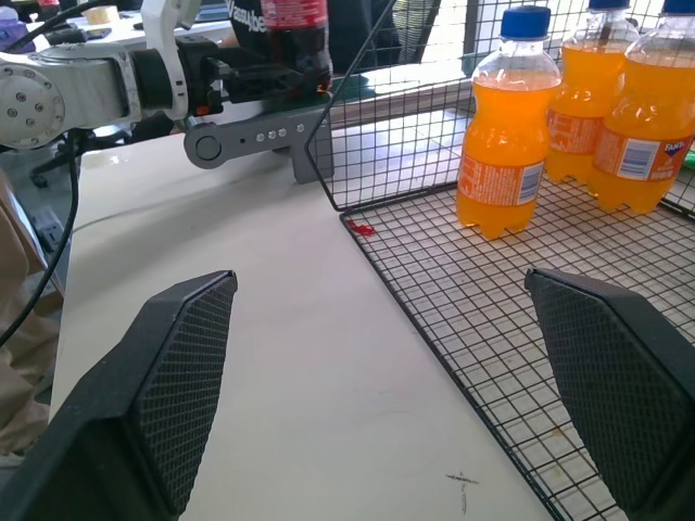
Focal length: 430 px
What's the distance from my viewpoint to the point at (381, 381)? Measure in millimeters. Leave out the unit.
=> 251
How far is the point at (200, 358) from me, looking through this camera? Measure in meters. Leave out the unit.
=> 0.078
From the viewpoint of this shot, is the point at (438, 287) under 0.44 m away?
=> Yes.
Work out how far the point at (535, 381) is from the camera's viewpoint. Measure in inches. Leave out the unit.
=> 9.6
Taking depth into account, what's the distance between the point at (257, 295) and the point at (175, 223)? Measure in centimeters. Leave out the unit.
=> 14.7
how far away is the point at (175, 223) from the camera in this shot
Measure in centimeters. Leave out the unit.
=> 41.0
